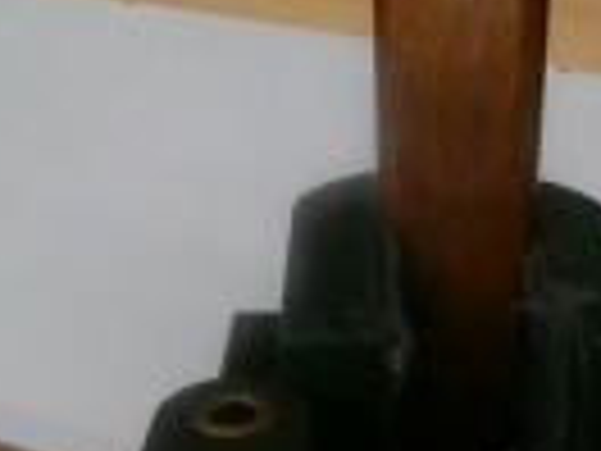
The spot at 571,357 lies at roughly 7.6 cm from the camera.
Measured from the camera, the closer of the spot at 380,403 and the spot at 170,330 is the spot at 380,403.
The depth of the spot at 371,293 is 8.0 cm.
Of the spot at 193,261 and the spot at 443,111, the shallower in depth is the spot at 443,111.
The distance from the camera to the spot at 15,444 comes out to 34.2 cm.
A straight line from the spot at 371,293 to the spot at 571,357 would be 1.6 cm long.
